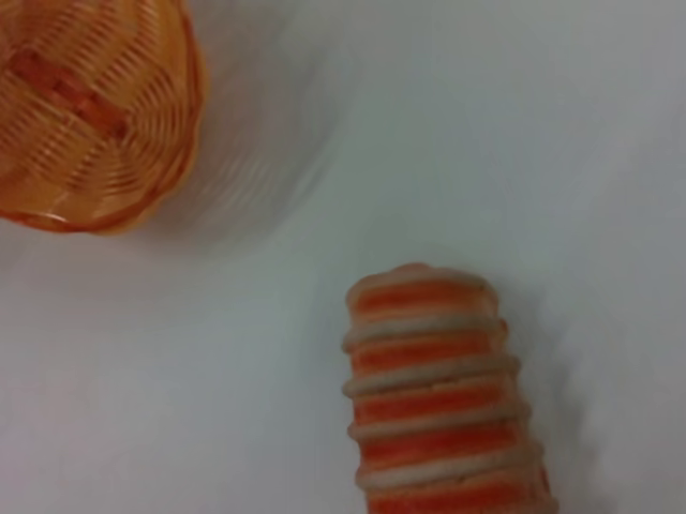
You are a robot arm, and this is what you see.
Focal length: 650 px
Input: Which object lies further away from the lens, the surface at 124,251 or the surface at 488,378?
Output: The surface at 124,251
Input: Estimate the distance that separates the surface at 616,332 and the surface at 442,150. Measure in cm. Round it.
Output: 10 cm
Input: Compute the depth of the surface at 299,375 in camera coordinates. Measure in cm. Round it.
Output: 26 cm
Input: For this image, determine the depth of the surface at 442,150. Measure in cm. Round it.
Output: 27 cm
